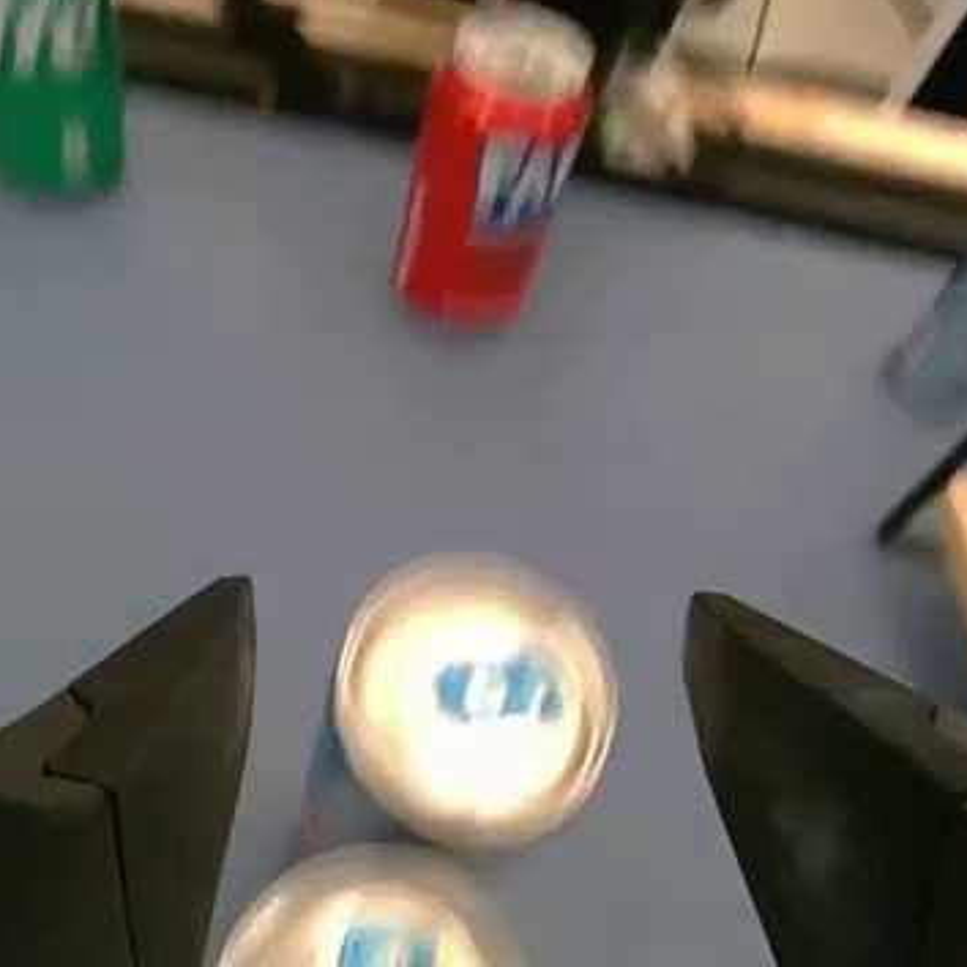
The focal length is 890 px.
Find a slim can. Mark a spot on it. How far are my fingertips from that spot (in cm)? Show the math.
Where the fingertips would meet: pixel (481, 632), depth ≈ 10.9 cm
Slim can: pixel (471, 722), depth ≈ 15.6 cm
Ahead = object depth − fingertip depth = 15.6 − 10.9 = 4.7 cm
Right of the fingertips ≈ 0.3 cm
Down from the fingertips ≈ 2.4 cm
Distance = √(ahead² + right² + down²) = √(4.7² + 0.3² + 2.4²) = 5.3 cm
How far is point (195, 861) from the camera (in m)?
0.08
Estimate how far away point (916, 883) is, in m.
0.07
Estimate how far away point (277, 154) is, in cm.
48.7
